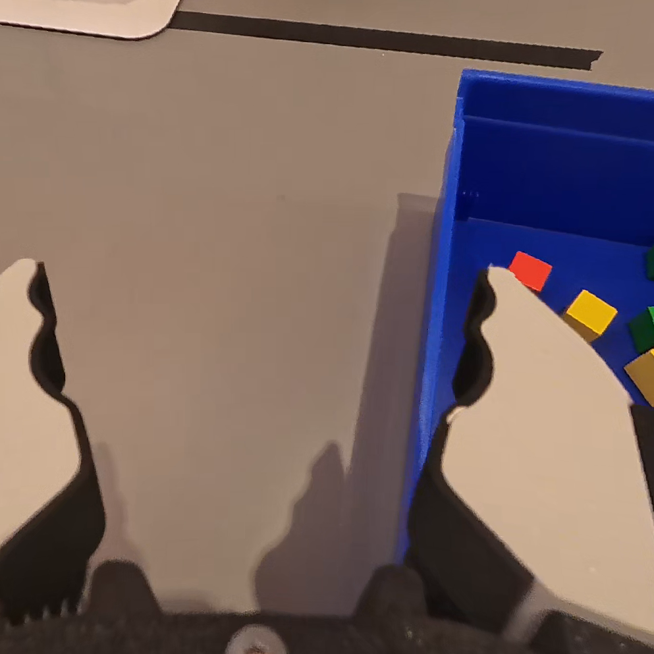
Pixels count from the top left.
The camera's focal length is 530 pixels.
Prompt: Need depth of the blue box at 587,141 from the camera. Roughly is fine. Tell me briefly.
Response: The blue box at 587,141 sits 30 centimetres from the camera.

Prompt: depth from camera for the black tape strip at 381,39
Roughly is fine. Use a full sentence.
Response: The black tape strip at 381,39 sits 43 centimetres from the camera.

Prompt: Say how far the spot at 290,602 is from the spot at 531,231. Roughly is fine. Use a full sentence.
Response: The distance from the spot at 290,602 to the spot at 531,231 is 26 centimetres.

Prompt: Work out how far the spot at 490,161 is from the camera's viewpoint. Roughly is fine. Use a full sentence.
Response: The spot at 490,161 appears at a camera distance of 32 centimetres.

Prompt: Depth reading at the spot at 531,231? Roughly is fine. Use a full sentence.
Response: The estimated depth of the spot at 531,231 from the camera is 36 centimetres.

Prompt: Which is the more faraway one, the spot at 496,147 or the spot at 30,388? Use a full sentence.
Response: Comparing the spot at 30,388 and the spot at 496,147, the more distant object is the spot at 496,147.

Prompt: is the spot at 290,602 behind the spot at 97,309 depth-wise
Response: no

